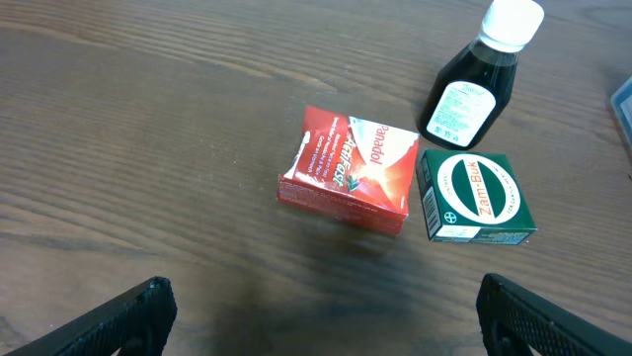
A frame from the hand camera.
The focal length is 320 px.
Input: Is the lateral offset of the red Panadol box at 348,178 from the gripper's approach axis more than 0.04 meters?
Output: no
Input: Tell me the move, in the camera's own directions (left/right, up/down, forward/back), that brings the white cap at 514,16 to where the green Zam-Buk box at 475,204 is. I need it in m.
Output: 0.012 left, then 0.112 down, then 0.024 forward
